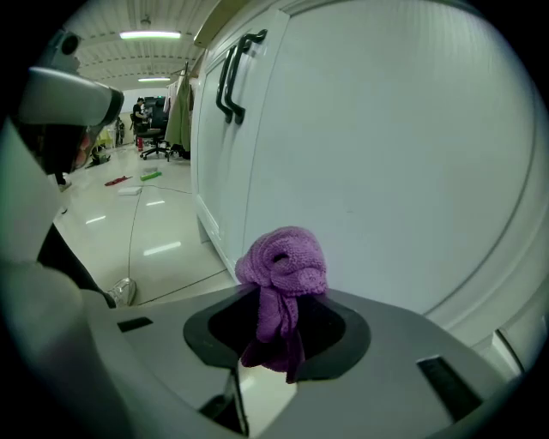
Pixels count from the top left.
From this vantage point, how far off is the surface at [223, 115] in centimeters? approximately 16.0 centimetres
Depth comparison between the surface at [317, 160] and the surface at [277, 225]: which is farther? the surface at [277, 225]
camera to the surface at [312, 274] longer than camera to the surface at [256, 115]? nope
